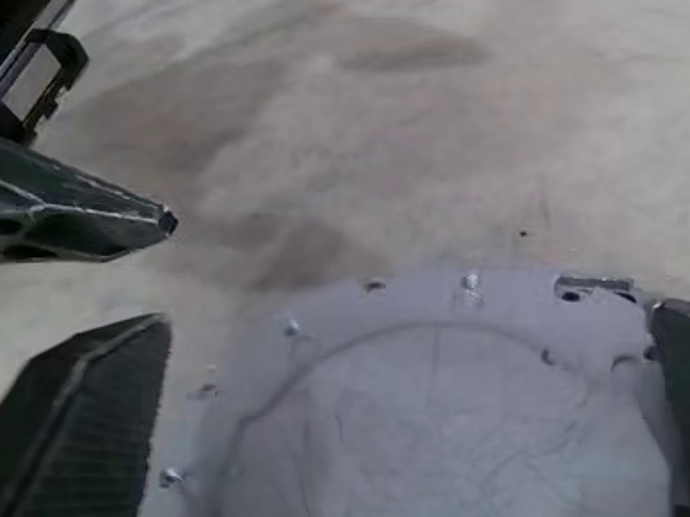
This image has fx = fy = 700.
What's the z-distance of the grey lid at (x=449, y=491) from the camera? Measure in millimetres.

96

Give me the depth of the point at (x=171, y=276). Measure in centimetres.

19.8

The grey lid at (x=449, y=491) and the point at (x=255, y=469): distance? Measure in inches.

1.2

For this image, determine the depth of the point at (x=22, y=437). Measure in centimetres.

6.4

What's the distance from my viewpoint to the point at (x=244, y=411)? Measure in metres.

0.113

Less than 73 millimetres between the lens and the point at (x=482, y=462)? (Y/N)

N.

